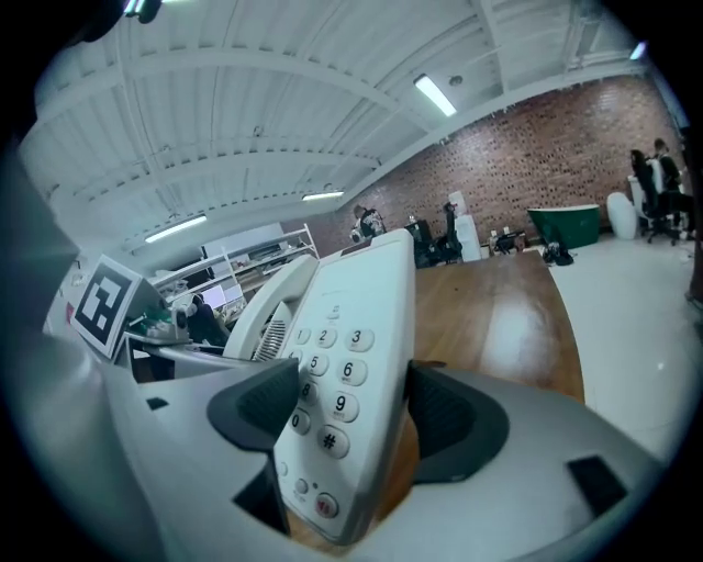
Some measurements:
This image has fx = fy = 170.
[request] Which is further off, pixel (456, 318) or pixel (464, 197)?
[reply] pixel (464, 197)
[request] Along the viewing direction, how far away is pixel (260, 262)? Report lengths in m. No need to be exact.
[reply] 3.2 m
[request] Which would the camera see as farther away: pixel (213, 214) or pixel (223, 146)?
[reply] pixel (213, 214)
[request] closer one? pixel (422, 199) / pixel (208, 201)
[reply] pixel (208, 201)
